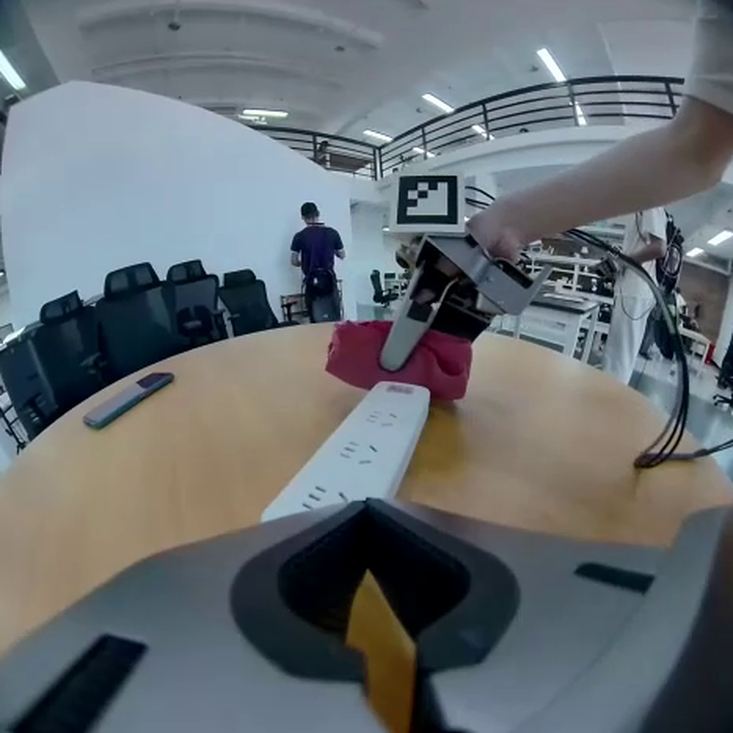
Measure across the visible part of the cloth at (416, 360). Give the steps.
Real span ≈ 14.8 cm
Edge pixels: (328, 348), (469, 368)
Span in pixels = sqrt((469 - 328)^2 + (368 - 348)^2) = 142 px
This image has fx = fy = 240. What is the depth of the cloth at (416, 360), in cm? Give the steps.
Depth = focal length * real span / span in pixels = 240 * 14.8 / 142 = 25.0 cm
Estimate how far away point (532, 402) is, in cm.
26.0
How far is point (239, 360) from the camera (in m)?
0.45
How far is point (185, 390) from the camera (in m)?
0.34
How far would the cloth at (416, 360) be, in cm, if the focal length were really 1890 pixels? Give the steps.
Depth = focal length * real span / span in pixels = 1890 * 14.8 / 142 = 197.0 cm
